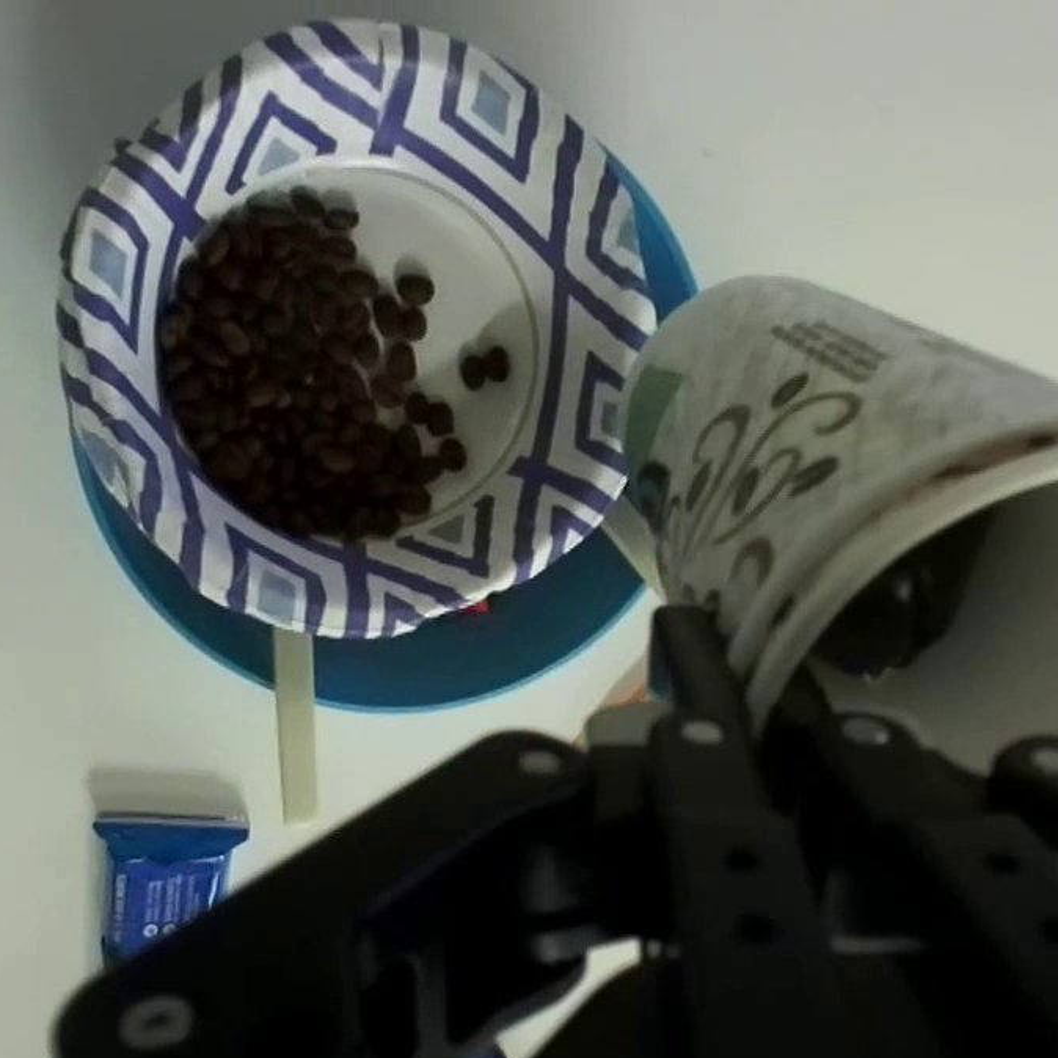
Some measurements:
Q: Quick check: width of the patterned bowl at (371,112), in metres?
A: It measures about 0.151 m.
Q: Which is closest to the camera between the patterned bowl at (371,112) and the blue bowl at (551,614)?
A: It's the patterned bowl.
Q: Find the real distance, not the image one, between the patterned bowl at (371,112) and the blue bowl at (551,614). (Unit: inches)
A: 6.0 in or so.
